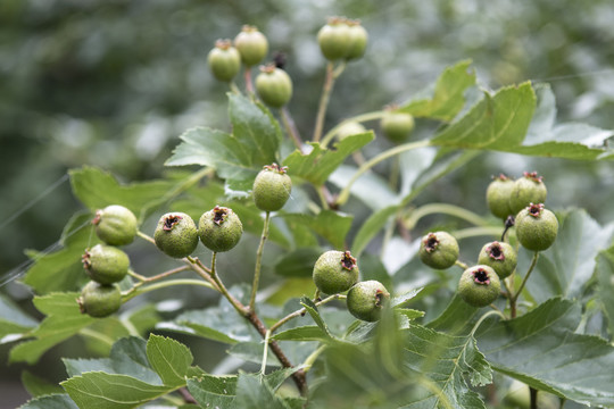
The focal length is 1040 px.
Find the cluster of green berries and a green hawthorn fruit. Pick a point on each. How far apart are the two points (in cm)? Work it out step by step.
Cluster of green berries: pixel (497, 252), depth ≈ 28.6 cm
Green hawthorn fruit: pixel (106, 264), depth ≈ 29.4 cm
Gap in the image plane ≈ 10.9 cm
Depth gap = 29.4 − 28.6 = 0.8 cm
Total distance = √(gap in the image plane² + depth gap²) = √(10.9² + 0.8²) = 10.9 cm
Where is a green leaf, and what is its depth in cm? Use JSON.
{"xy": [492, 120], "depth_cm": 33.3}
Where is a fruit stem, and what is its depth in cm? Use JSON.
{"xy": [258, 264], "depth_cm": 28.7}
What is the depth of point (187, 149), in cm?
32.2
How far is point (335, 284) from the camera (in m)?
0.28
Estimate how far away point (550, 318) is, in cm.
29.1
